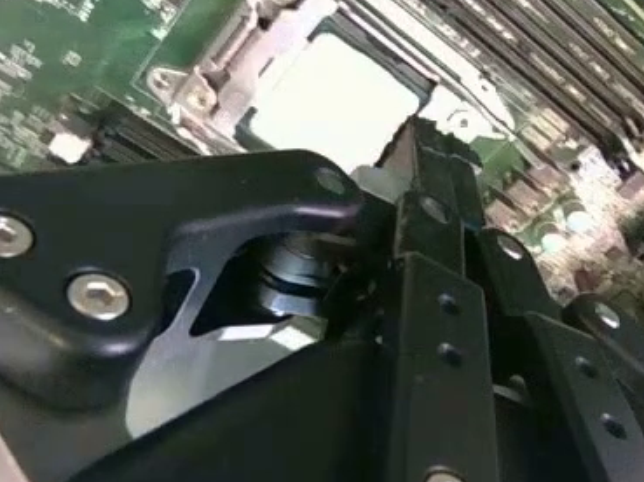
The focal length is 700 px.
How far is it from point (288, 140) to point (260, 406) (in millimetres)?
158

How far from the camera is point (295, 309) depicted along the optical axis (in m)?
0.110

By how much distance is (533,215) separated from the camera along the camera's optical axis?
0.802ft

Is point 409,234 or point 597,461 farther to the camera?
point 409,234

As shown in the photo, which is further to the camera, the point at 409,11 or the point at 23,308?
the point at 409,11

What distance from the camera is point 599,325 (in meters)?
0.109

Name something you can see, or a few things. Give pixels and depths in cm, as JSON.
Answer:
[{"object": "CPU", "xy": [332, 98], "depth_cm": 21.2}]

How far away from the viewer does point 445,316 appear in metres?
0.089

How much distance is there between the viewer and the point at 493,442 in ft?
0.236

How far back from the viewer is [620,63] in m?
0.204

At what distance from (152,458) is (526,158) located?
0.191 meters

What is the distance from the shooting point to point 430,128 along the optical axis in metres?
0.149

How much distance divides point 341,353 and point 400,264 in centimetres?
1.9

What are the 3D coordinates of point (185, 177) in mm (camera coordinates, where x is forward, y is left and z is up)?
(95, 18, 9)

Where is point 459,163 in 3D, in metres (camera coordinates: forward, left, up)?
(0.143, -0.029, 0.016)

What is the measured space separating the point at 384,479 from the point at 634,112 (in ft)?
0.618

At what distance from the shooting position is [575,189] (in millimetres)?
237
